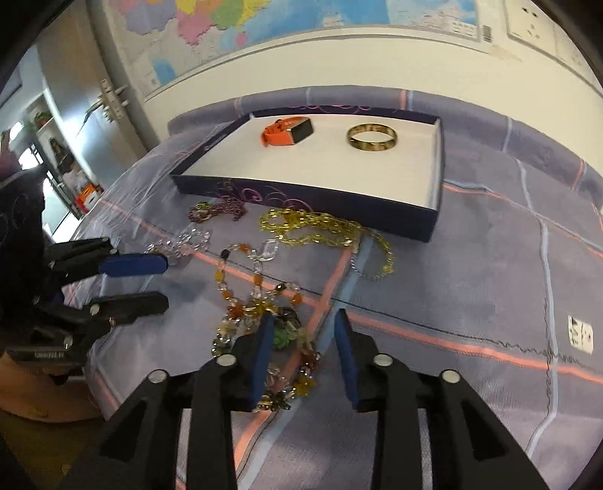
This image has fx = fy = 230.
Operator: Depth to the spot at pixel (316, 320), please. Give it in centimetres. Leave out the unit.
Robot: 13.6
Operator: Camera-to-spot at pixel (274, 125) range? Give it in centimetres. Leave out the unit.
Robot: 28.9
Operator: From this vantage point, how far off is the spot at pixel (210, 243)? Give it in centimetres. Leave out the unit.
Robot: 19.7
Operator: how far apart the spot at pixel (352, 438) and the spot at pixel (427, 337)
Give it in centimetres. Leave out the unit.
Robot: 6.9
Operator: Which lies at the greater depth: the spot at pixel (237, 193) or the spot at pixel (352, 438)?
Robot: spot at pixel (237, 193)
